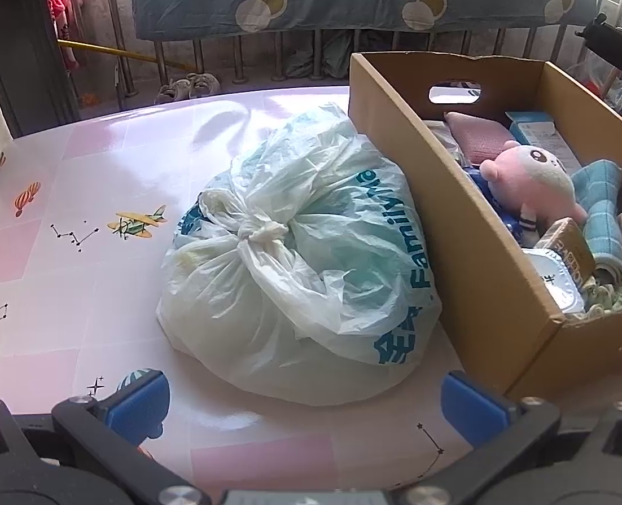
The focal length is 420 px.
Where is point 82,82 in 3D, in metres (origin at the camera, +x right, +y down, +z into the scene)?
(-0.855, -0.656, 1.326)

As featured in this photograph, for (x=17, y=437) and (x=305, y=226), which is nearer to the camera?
(x=17, y=437)

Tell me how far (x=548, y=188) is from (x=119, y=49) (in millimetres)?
1477

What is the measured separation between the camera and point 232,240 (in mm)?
295

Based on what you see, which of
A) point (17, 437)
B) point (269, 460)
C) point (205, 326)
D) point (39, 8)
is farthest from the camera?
point (39, 8)

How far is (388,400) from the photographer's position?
282 mm

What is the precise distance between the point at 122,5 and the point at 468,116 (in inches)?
53.21

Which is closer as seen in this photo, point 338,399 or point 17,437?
point 17,437

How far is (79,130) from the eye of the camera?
55.1cm

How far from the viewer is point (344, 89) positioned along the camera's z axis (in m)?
0.59

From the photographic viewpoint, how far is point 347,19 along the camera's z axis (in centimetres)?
130.9

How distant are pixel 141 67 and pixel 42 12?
794 millimetres

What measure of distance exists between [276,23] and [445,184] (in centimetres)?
128.9

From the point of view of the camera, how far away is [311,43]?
143.8 centimetres

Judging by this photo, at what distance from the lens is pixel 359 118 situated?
43.8 cm

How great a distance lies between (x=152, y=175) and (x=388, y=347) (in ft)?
1.15

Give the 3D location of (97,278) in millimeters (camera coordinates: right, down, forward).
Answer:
(-209, 23, 373)

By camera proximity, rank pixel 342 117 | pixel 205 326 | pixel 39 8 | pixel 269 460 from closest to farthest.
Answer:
pixel 269 460
pixel 205 326
pixel 342 117
pixel 39 8

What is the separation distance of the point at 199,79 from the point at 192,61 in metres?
0.19

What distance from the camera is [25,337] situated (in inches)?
12.80

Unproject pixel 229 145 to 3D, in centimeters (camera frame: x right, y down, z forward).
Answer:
(-10.0, -13.3, 50.2)

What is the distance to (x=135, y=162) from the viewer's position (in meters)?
0.49
